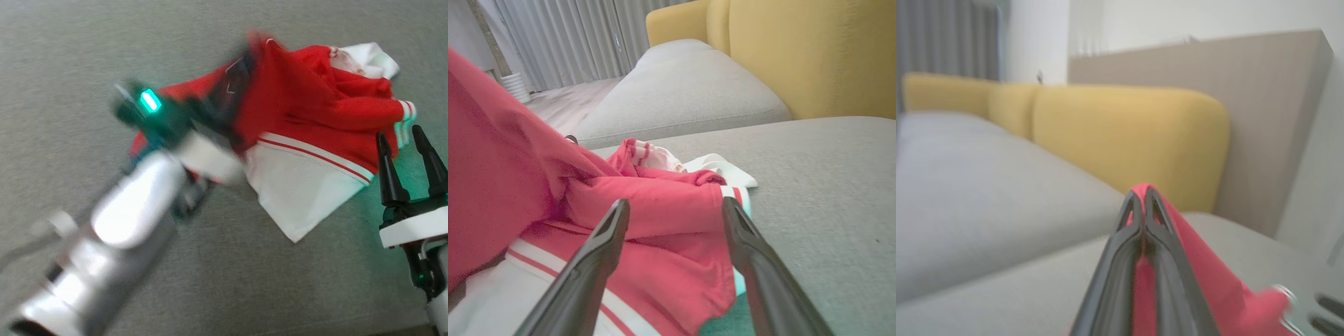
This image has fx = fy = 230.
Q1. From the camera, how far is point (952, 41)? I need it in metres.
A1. 2.76 metres.

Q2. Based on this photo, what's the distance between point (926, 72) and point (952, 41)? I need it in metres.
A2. 0.47 metres.

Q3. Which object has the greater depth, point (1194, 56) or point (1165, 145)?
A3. Point (1194, 56).

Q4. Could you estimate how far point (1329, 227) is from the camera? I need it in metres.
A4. 0.77 metres.

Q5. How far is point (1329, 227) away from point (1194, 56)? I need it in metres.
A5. 0.85 metres.

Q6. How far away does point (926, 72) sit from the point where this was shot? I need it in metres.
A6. 2.69 metres.

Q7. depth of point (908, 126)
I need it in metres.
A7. 1.43 metres.

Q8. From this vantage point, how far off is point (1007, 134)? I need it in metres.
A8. 1.42 metres.

